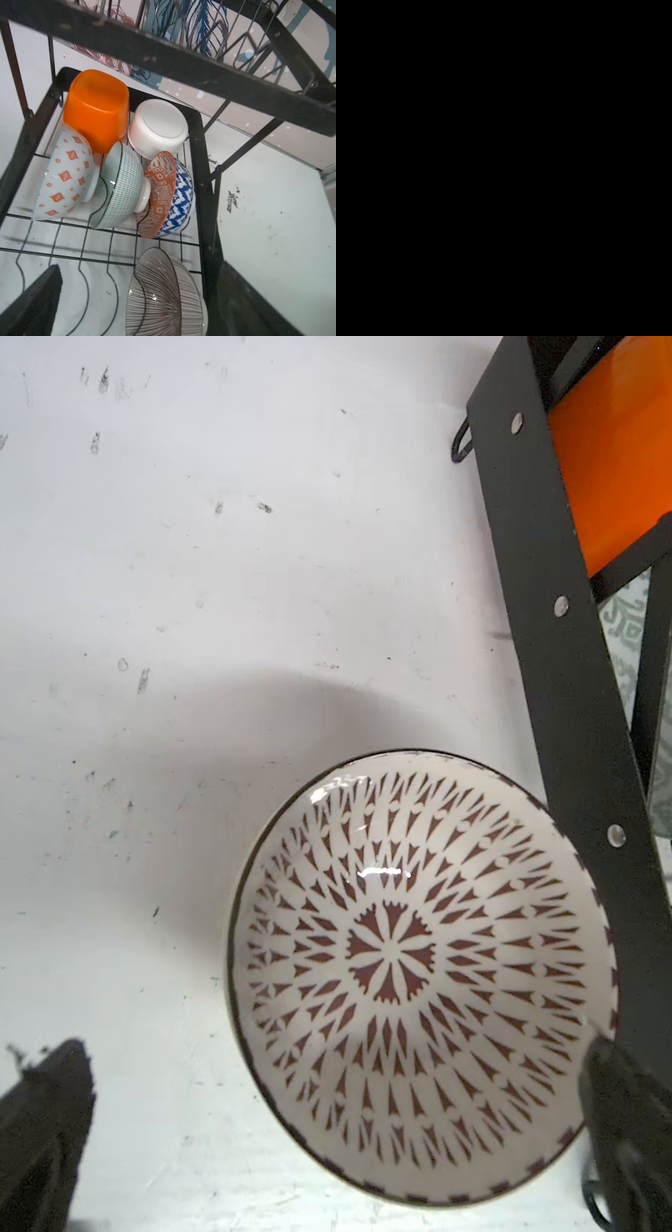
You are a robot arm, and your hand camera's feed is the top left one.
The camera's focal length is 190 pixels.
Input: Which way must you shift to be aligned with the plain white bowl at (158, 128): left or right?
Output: Right!
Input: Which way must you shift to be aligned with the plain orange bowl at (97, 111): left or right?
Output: Left!
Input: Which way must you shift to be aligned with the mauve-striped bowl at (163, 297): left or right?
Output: Right!
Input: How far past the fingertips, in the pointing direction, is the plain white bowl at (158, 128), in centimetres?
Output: Around 24.8 cm to go.
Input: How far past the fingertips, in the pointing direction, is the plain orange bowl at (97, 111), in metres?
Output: Close to 0.210 m.
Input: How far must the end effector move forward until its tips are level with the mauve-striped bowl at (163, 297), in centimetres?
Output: That'd be 8.2 cm.
